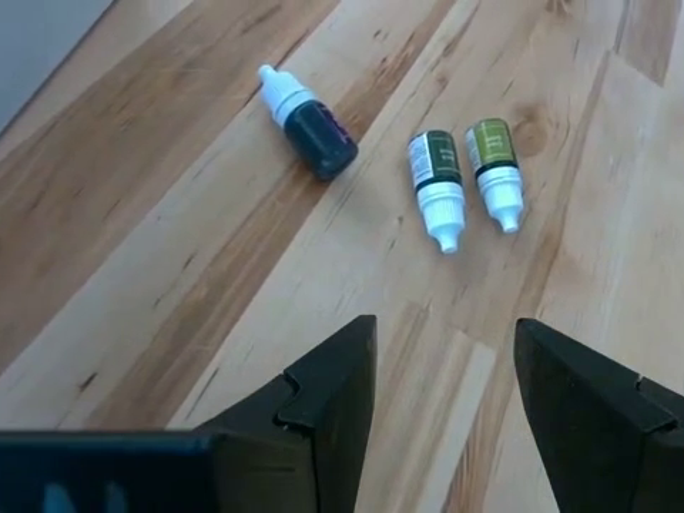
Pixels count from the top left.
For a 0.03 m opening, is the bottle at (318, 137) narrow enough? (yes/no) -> yes
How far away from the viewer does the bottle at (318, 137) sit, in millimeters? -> 171
